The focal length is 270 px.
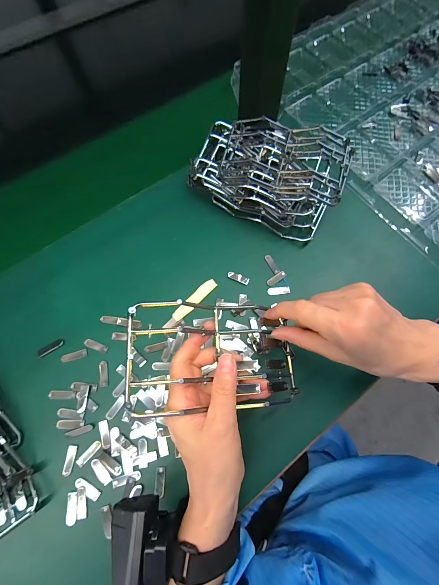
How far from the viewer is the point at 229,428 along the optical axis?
19.6 cm

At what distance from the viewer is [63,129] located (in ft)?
3.803

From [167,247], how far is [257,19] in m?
0.263

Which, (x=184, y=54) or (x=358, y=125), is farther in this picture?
(x=184, y=54)

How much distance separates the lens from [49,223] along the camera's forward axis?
44.7cm

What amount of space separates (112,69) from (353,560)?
1306mm

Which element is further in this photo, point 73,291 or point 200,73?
point 200,73

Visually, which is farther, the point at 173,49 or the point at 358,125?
the point at 173,49

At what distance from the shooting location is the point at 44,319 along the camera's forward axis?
0.334 meters

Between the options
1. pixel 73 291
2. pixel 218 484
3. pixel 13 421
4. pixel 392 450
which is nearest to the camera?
pixel 218 484

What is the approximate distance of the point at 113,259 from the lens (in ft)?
1.179

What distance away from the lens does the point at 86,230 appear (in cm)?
37.2

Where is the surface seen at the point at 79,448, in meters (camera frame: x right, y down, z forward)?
(-0.145, 0.166, 0.284)

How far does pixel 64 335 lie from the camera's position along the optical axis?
0.328 meters

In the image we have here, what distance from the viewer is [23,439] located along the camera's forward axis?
289 mm

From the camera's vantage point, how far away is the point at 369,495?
209 millimetres

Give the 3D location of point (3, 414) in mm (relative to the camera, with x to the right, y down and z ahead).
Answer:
(-223, 130, 289)

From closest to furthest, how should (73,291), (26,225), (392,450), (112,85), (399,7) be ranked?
1. (73,291)
2. (26,225)
3. (399,7)
4. (392,450)
5. (112,85)

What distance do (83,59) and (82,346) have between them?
3.450 feet

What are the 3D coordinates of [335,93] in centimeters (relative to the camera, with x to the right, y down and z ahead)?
(19.4, -32.5, 46.0)

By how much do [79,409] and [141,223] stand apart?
236 millimetres

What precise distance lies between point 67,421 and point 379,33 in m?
0.785

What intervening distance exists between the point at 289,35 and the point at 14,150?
130.1cm
